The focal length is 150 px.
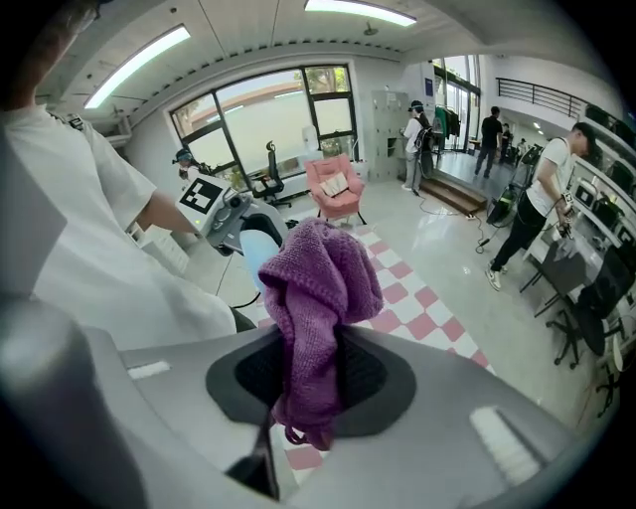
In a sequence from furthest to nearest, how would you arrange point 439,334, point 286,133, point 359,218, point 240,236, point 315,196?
point 286,133 > point 359,218 > point 315,196 > point 439,334 > point 240,236

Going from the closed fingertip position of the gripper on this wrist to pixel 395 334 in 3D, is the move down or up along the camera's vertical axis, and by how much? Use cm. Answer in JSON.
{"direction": "down", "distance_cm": 19.8}

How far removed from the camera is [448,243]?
59.94 inches

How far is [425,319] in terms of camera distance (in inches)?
15.08

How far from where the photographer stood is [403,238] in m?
1.765

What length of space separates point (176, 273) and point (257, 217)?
9.580ft

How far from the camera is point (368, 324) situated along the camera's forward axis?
42.3cm

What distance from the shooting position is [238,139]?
2.538m

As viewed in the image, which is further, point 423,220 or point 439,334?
point 423,220

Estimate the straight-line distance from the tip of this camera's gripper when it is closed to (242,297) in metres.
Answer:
1.775

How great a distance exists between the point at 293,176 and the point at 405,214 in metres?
2.498

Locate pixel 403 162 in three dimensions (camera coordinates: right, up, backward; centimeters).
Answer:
(206.4, 201.1, -287.6)

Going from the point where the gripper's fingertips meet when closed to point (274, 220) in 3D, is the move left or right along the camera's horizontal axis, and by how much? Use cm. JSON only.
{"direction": "left", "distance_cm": 5.6}

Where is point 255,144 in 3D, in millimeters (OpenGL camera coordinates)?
(-1245, 2248, -2711)

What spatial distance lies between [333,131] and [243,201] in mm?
3849

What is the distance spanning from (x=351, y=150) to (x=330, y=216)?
2559mm

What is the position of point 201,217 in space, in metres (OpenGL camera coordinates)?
(-0.162, 0.047, -0.184)

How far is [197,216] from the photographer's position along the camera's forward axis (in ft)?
0.597

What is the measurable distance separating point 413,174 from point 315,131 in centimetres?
202.4

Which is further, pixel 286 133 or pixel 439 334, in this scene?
pixel 286 133

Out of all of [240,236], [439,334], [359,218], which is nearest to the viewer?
[240,236]

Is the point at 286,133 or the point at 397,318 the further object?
the point at 286,133

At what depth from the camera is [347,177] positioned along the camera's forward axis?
194.6cm

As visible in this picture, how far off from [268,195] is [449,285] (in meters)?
2.936

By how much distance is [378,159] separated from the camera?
2.791 m

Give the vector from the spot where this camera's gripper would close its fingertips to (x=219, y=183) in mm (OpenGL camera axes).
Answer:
(-142, 157, -96)

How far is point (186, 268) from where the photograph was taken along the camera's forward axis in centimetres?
225.9
